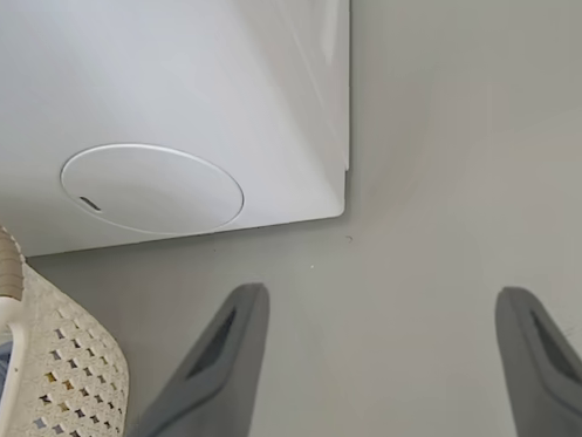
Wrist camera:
**Question:** Which would the camera see as farther away: the spot at (x=121, y=150) or the spot at (x=554, y=82)?
**Answer:** spot at (x=554, y=82)

**Question:** Is the spot at (x=439, y=109) more remote from the camera than the spot at (x=460, y=320)? Reply YES or NO.
**Answer:** YES

**Question:** which of the spot at (x=33, y=123) and the spot at (x=197, y=403) does the camera see from farther away
**Answer:** spot at (x=33, y=123)

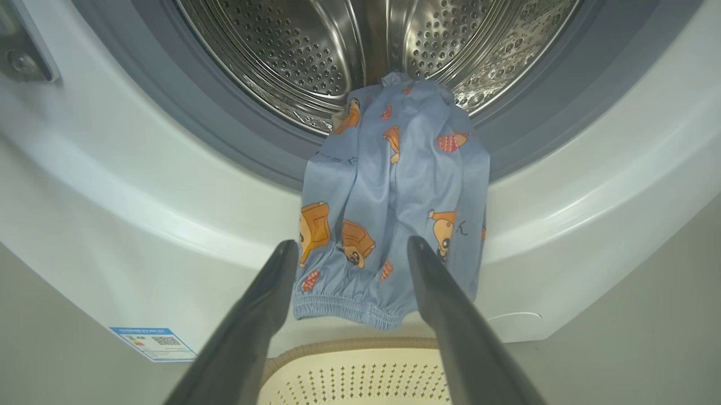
**Question:** Which would the camera see as farther away: the spot at (x=105, y=30) or the spot at (x=510, y=259)?
**Answer:** spot at (x=510, y=259)

**Question:** Is the spot at (x=457, y=152) more remote from the camera than the spot at (x=644, y=364)? Reply YES or NO.
**Answer:** NO

**Question:** which of the spot at (x=69, y=225) and the spot at (x=625, y=274) does the camera see from farther away
**Answer:** spot at (x=625, y=274)

